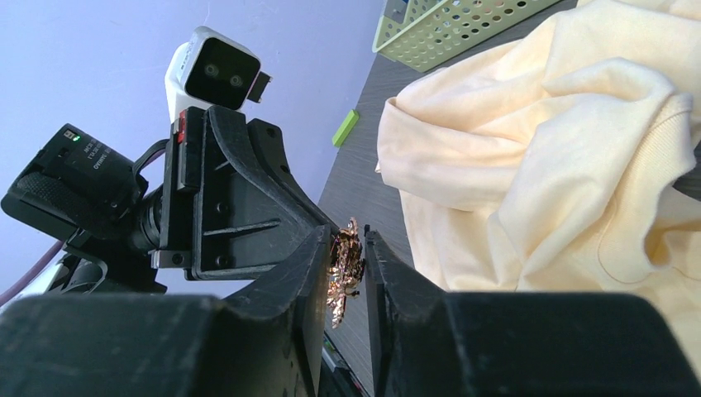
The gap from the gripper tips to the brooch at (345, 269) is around 1.2 centimetres.
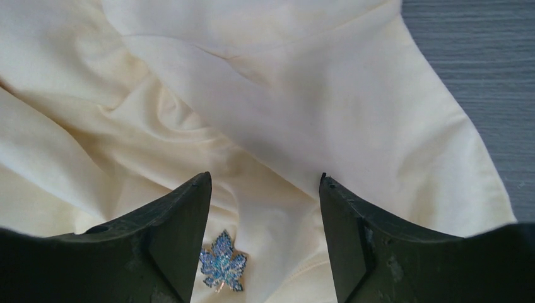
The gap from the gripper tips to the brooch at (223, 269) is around 9.1 centimetres.
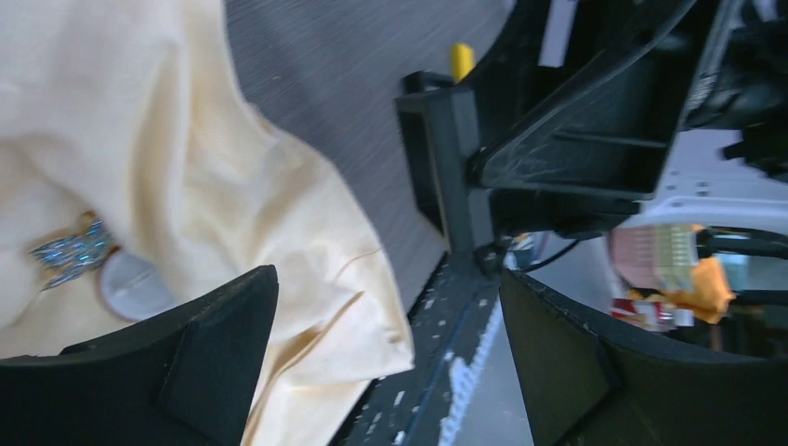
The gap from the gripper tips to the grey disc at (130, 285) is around 13.7 centimetres.
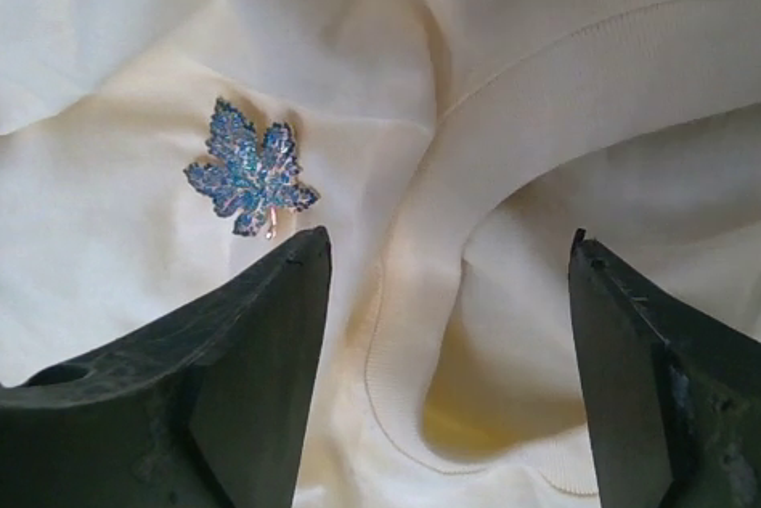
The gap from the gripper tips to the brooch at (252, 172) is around 7.1 centimetres.
